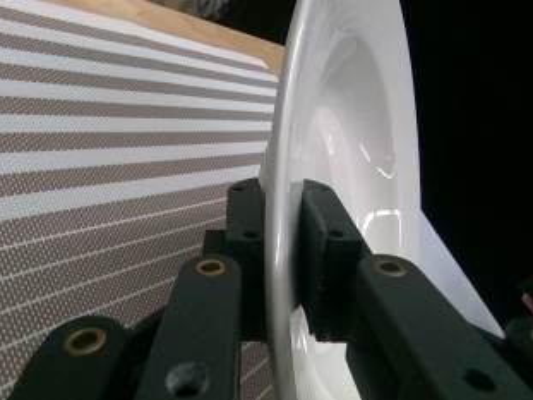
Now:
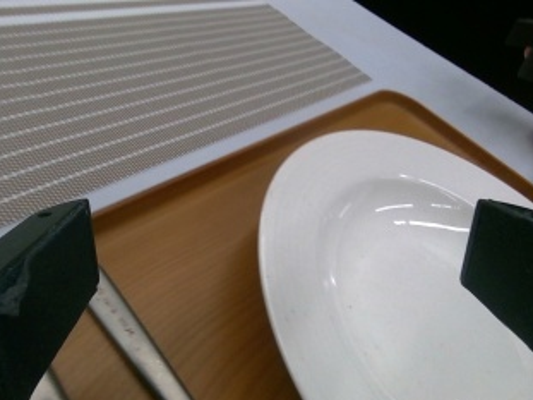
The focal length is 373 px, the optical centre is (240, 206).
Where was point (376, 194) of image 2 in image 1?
out of view
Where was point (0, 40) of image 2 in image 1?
[104, 233]
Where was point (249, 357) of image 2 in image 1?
out of view
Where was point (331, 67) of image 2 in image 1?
hidden
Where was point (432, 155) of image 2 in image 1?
out of view
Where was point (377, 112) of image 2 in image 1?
hidden
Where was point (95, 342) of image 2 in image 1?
out of view
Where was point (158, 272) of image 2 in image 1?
out of view
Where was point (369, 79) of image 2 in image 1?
hidden
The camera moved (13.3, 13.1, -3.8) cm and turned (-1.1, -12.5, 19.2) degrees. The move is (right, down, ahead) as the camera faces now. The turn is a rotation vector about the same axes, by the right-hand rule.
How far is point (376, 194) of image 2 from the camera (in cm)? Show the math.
Same point in image 1: out of view, so can't triangulate
Estimated depth ~ 21.3 cm
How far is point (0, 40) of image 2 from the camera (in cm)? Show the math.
Same point in image 1: (104, 233)
Lens distortion: small
With the camera's turn undone = (104, 233) rotated by (1.1, 12.5, -19.2) degrees = (204, 253)
Shift in y = 253 - 40 = 213 px
Pixels from centre = 253 - 206 = 47 px
Depth = (focal length * move down - pixels from centre * move ahead) / shift = (373 * 13.1 - 47 * (-3.8)) / 213 = (4886.3 - (-178.6)) / 213 = 5064.9 / 213 = 23.8 cm
